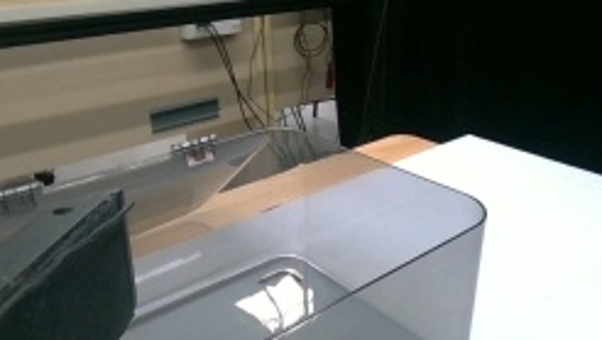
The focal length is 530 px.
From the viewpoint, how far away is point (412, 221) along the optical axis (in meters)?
0.280

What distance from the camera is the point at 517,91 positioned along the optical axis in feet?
4.666

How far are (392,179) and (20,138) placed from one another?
1255mm

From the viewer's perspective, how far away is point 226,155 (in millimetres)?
337

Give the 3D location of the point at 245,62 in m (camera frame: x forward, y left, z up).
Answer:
(1.599, 0.162, 0.321)

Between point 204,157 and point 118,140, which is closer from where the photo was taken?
point 204,157

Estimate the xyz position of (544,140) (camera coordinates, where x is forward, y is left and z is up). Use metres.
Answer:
(1.393, -0.655, 0.079)

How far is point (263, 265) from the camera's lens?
376 millimetres

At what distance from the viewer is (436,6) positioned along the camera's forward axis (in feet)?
4.912

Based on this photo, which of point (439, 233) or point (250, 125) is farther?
point (250, 125)

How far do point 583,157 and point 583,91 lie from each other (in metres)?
0.170

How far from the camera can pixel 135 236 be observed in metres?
0.316

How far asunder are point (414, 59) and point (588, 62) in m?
0.478

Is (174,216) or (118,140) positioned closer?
(174,216)

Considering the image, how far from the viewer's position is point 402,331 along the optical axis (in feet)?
0.694

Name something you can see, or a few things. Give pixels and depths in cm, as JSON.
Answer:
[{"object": "box", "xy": [297, 299], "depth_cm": 34.0}]

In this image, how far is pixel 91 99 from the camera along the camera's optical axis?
1.370 meters

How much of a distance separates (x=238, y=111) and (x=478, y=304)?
138.0cm
